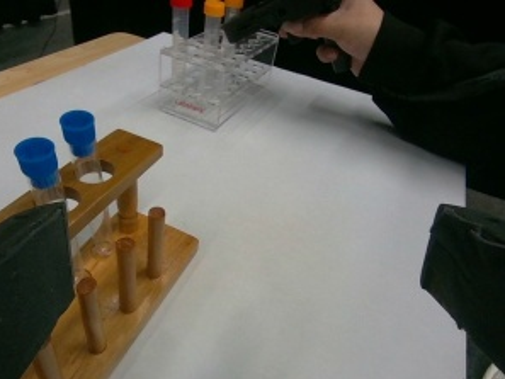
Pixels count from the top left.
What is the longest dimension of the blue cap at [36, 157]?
Roughly 0.022 m.
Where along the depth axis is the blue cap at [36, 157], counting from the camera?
It's roughly 0.157 m from the lens.
